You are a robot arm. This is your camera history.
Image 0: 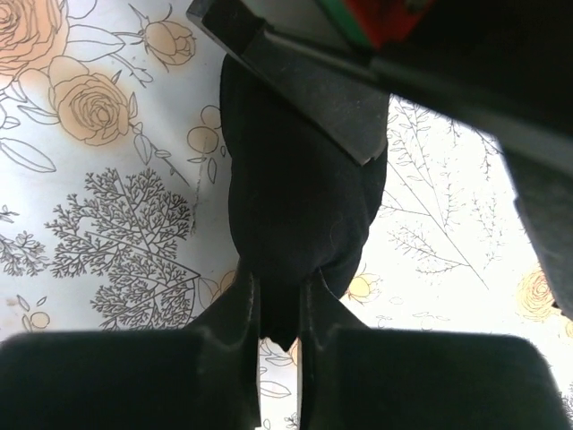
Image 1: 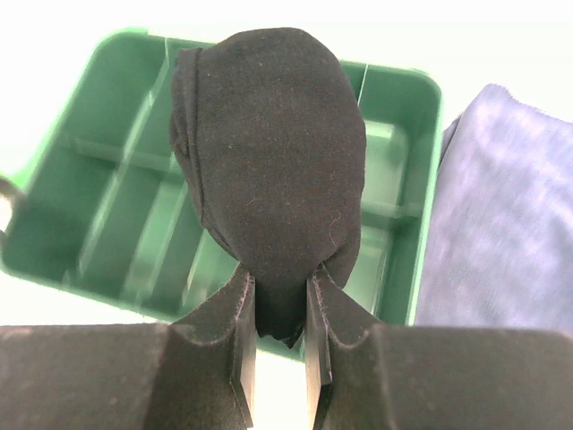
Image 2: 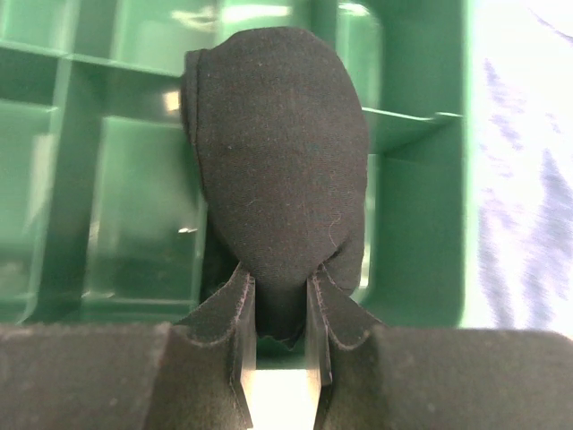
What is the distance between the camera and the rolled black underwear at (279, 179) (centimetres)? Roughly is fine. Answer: 11 centimetres from the camera.
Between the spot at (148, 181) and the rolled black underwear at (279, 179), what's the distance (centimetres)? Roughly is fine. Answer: I'd say 12 centimetres.
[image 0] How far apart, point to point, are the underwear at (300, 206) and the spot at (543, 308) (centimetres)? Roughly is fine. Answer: The distance is about 18 centimetres.
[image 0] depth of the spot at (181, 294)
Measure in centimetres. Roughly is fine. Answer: It's about 16 centimetres away.
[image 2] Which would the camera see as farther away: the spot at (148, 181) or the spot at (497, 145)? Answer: The spot at (497, 145) is further.
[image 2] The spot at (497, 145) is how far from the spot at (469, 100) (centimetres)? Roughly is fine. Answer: I'd say 10 centimetres.
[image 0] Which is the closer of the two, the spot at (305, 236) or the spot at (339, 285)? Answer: The spot at (305, 236) is closest.
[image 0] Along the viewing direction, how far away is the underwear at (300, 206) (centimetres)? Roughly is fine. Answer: Looks like 12 centimetres.
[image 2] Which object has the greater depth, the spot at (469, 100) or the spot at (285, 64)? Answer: The spot at (469, 100) is further away.
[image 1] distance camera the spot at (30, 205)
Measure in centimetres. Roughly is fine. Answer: Roughly 27 centimetres from the viewpoint.
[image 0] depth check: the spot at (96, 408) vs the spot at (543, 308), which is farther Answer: The spot at (543, 308) is the more distant one.
